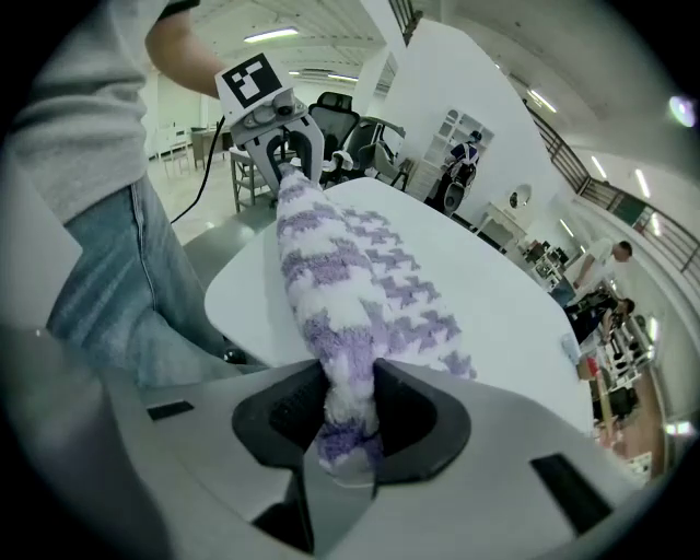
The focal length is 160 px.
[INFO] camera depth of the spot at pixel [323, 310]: 10.9 cm
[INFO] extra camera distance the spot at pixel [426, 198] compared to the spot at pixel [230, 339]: 364.3 cm
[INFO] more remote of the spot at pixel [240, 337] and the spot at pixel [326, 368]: the spot at pixel [240, 337]
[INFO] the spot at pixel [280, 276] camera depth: 20.2 cm
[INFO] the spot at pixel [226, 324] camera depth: 14.8 cm
